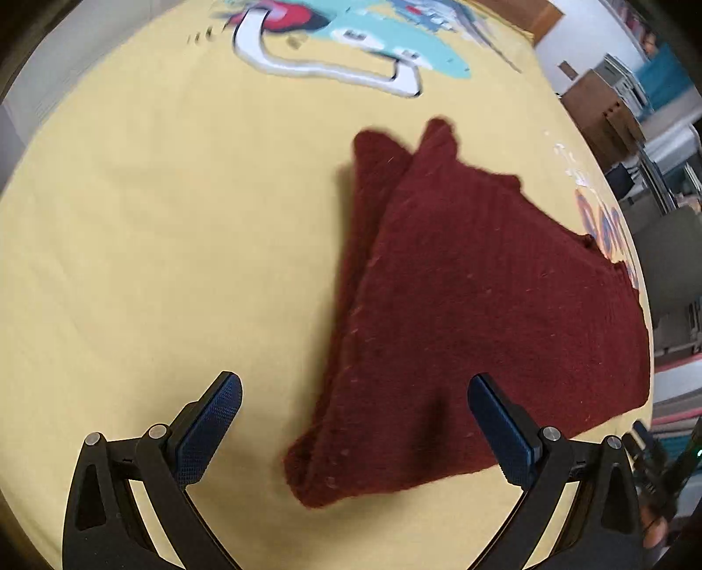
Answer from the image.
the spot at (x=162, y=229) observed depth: 136 millimeters
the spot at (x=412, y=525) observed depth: 132 millimeters
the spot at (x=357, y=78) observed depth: 223 millimeters
